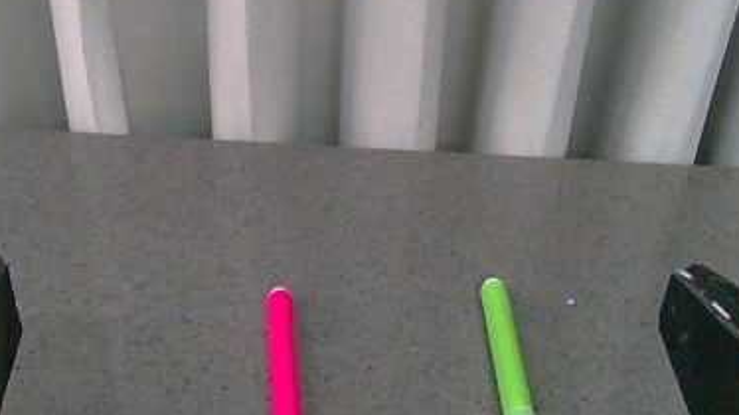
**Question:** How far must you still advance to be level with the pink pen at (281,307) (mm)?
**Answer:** Something like 268 millimeters.

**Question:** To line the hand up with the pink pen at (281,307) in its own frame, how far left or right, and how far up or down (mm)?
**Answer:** You'd move 3 millimeters right and 263 millimeters down.

